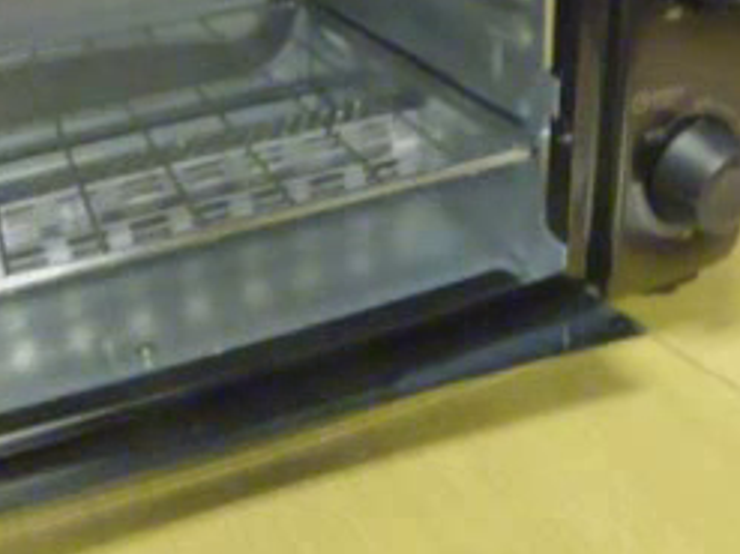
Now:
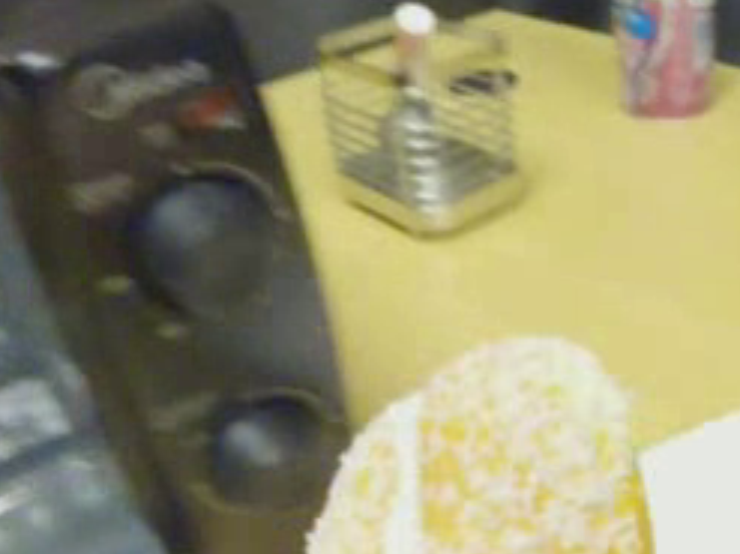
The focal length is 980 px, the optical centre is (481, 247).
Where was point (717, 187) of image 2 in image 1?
out of view
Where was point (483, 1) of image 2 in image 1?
out of view
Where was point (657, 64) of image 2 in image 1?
out of view
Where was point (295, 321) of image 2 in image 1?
out of view
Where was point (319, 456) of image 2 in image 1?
out of view
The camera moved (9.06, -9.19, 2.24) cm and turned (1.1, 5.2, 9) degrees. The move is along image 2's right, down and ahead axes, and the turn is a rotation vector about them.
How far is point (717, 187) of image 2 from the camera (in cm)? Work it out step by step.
Same point in image 1: out of view, so can't triangulate
Depth ≈ 54.5 cm
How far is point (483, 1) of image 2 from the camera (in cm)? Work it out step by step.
Same point in image 1: out of view, so can't triangulate
Depth ≈ 89.9 cm
